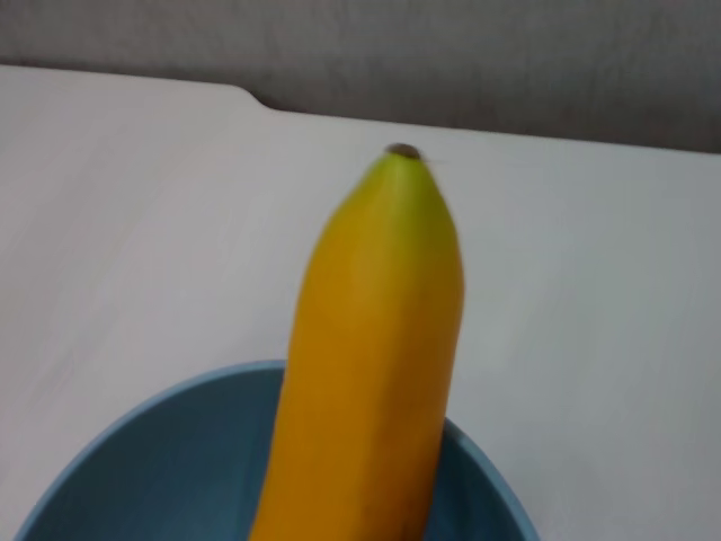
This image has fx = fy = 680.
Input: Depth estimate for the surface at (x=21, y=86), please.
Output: 0.550 m.
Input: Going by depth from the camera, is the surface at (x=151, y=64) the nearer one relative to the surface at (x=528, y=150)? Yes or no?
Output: No.
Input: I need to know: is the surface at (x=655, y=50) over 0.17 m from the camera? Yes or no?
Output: Yes.
